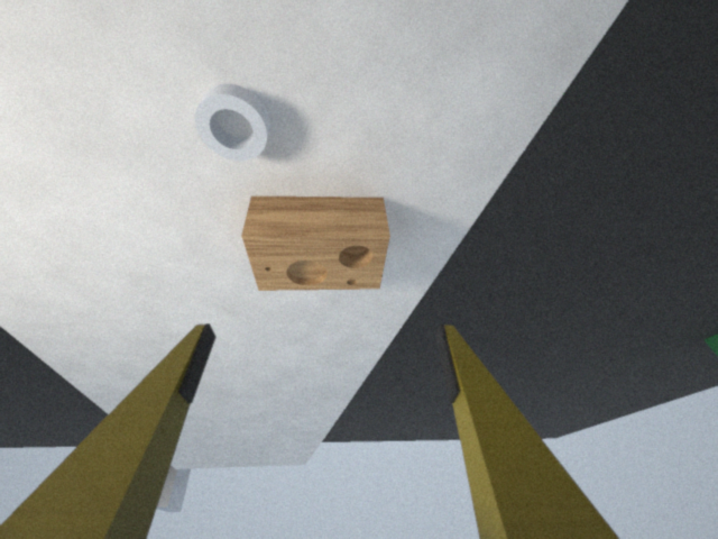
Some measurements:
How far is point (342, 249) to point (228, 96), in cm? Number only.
15
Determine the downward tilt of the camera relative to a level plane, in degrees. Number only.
39
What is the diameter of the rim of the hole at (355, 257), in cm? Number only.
3
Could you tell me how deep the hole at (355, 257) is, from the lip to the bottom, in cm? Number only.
2
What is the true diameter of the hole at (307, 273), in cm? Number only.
4
